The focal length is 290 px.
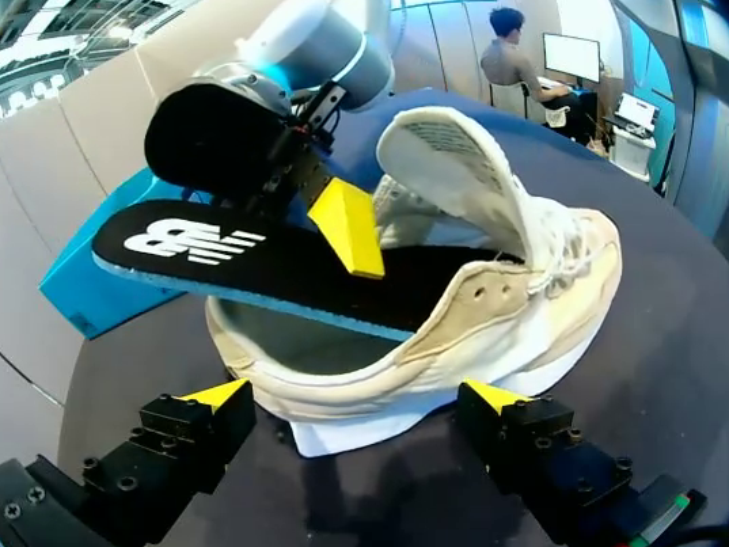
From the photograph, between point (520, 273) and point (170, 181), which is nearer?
point (520, 273)

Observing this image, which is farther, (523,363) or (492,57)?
(492,57)

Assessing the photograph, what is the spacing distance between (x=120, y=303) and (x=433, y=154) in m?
0.433

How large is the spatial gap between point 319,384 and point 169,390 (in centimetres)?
22.1

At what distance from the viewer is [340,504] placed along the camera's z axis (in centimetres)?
13.5

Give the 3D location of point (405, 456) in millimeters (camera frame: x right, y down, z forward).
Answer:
(26, 114, 151)

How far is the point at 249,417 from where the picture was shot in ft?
0.318

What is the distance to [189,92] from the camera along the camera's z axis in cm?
10.9

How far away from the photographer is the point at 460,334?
10.6 centimetres

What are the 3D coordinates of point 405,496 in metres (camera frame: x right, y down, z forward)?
(0.025, 0.133, 0.132)

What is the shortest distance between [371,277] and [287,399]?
0.218 ft

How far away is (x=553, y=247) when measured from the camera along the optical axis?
0.112 m

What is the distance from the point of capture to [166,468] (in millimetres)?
41

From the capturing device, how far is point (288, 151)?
0.144 meters

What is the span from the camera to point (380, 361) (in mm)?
107

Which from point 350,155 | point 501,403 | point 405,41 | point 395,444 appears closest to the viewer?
point 501,403

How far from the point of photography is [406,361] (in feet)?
0.346

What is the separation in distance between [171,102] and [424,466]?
25.4cm

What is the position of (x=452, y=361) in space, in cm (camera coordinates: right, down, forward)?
(3.6, 3.6, 10.9)

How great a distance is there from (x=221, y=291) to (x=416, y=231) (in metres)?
0.110

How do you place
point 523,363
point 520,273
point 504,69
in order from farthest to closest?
1. point 504,69
2. point 523,363
3. point 520,273

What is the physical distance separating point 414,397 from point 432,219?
9.3 centimetres

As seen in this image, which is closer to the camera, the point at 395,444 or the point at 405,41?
the point at 395,444
